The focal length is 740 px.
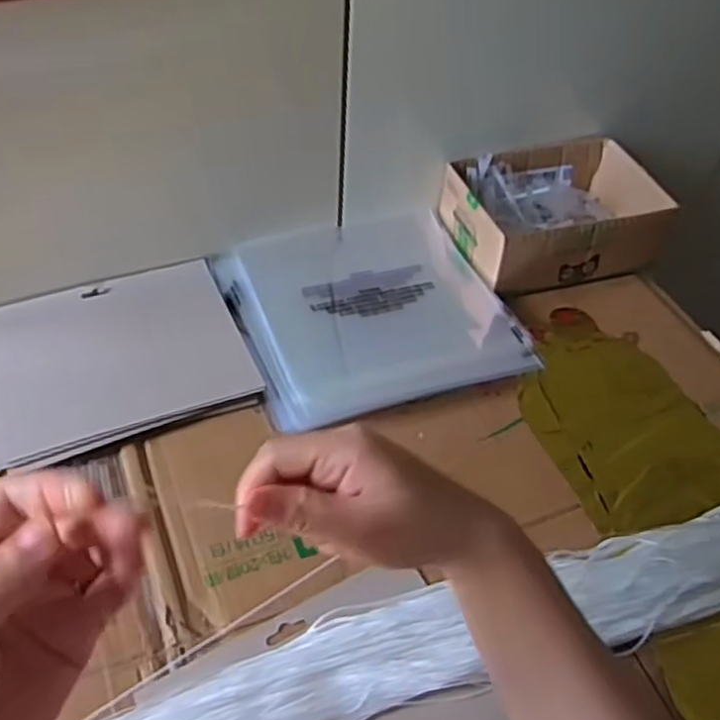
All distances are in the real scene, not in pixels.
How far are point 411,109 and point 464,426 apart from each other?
12.69 inches

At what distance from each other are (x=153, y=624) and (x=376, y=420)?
226 mm

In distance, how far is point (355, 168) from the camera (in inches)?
27.72

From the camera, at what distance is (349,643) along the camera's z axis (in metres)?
0.446

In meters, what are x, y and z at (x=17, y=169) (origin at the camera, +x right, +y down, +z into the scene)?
(-0.284, -0.156, 0.636)

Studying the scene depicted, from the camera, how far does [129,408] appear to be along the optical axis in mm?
584

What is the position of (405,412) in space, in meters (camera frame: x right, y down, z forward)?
(0.037, 0.043, 0.602)

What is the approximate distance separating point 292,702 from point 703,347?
0.485m

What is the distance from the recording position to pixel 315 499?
314mm

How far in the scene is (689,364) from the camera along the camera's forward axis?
67.2 centimetres

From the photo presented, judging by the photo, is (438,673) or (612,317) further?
(612,317)

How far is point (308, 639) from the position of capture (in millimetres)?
450

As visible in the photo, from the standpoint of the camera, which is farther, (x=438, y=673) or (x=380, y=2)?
(x=380, y=2)

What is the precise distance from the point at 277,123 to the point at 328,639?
478 mm

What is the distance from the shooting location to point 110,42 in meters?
0.645

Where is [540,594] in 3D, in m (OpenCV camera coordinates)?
(0.084, 0.109, 0.338)

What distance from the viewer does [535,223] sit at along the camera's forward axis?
2.427ft

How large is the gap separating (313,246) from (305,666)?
0.421m

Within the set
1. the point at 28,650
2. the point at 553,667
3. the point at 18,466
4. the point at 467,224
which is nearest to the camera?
the point at 28,650

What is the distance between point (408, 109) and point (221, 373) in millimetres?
319

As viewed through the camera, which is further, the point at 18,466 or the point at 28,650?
the point at 18,466

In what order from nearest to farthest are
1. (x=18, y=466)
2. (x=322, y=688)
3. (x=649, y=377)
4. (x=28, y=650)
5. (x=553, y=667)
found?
(x=28, y=650) < (x=553, y=667) < (x=322, y=688) < (x=18, y=466) < (x=649, y=377)

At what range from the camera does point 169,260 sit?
2.335ft
